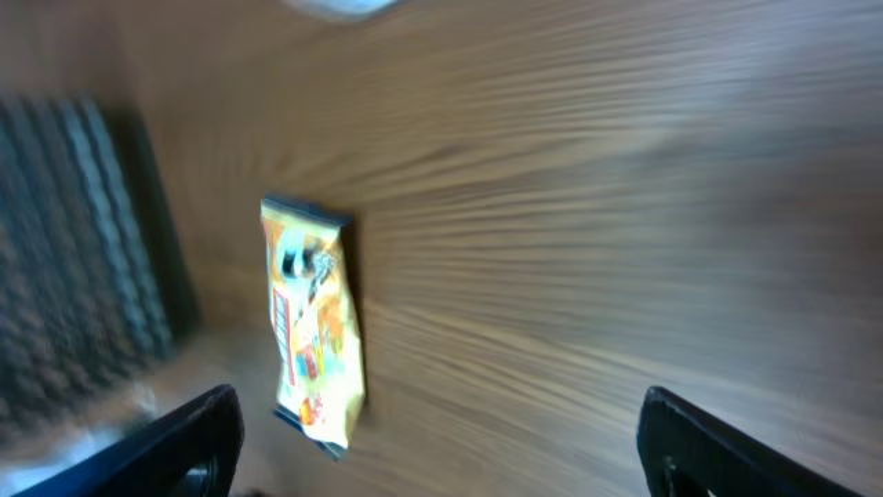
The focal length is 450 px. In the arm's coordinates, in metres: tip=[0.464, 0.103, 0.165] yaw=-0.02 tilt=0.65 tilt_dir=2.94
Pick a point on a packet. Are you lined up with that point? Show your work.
Packet: at (320, 394)
Spot straight below the gripper: (641, 233)
Error right in the picture ≈ -0.237 m
Error up in the picture ≈ -0.187 m
Picture right, in the arm's axes = (cos(yaw), sin(yaw)) = (cos(-0.02), sin(-0.02)) = (1.000, -0.020)
Picture up, in the arm's axes = (-sin(yaw), cos(yaw)) = (0.020, 1.000)
Move = error right × picture right + error up × picture up = -0.237 × (1.000, -0.020) + (-0.187) × (0.020, 1.000) = (-0.241, -0.182) m
Goal = tip + move = (0.464, 0.103) + (-0.241, -0.182) = (0.223, -0.079) m
Length of the move = √((-0.241)² + (-0.182)²) = 0.302 m
Lined up (within 0.02 m)? 0.302 ≥ 0.02, so no
